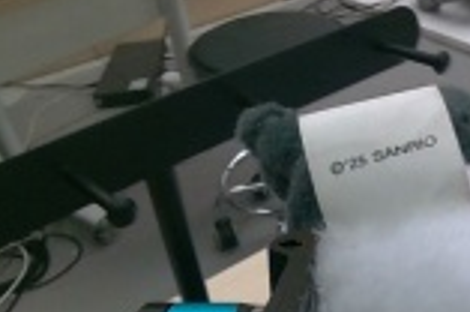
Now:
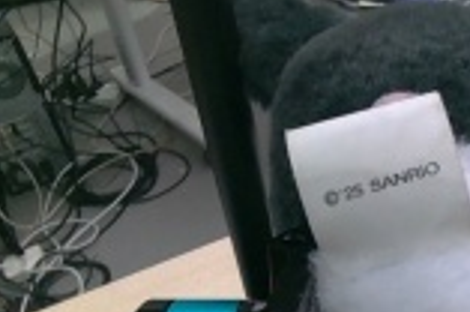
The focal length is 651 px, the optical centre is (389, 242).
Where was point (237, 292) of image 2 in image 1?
out of view
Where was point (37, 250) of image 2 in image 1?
out of view
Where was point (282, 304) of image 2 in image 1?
on the gripper
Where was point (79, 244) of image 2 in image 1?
out of view
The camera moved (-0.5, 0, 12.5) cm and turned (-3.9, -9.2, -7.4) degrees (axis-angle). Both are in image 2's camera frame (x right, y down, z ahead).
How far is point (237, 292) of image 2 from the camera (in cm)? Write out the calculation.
Match in image 1: out of view, so can't triangulate
Depth by eye ≈ 30.7 cm
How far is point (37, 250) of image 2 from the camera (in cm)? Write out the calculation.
Match in image 1: out of view, so can't triangulate
Depth by eye ≈ 125.3 cm
